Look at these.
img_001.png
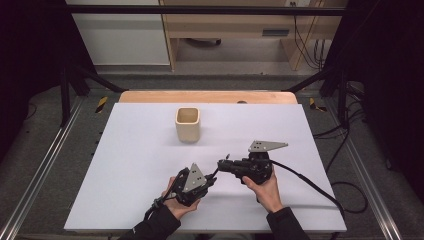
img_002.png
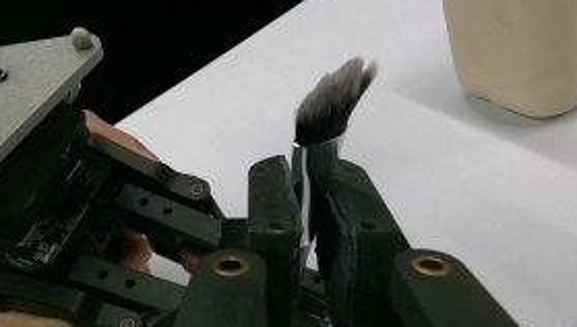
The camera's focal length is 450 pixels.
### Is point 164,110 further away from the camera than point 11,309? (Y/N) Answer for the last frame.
Y.

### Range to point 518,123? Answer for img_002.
0.288 meters.

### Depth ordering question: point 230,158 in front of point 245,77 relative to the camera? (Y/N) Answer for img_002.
Y.

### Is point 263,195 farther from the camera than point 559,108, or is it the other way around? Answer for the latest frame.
Point 559,108.

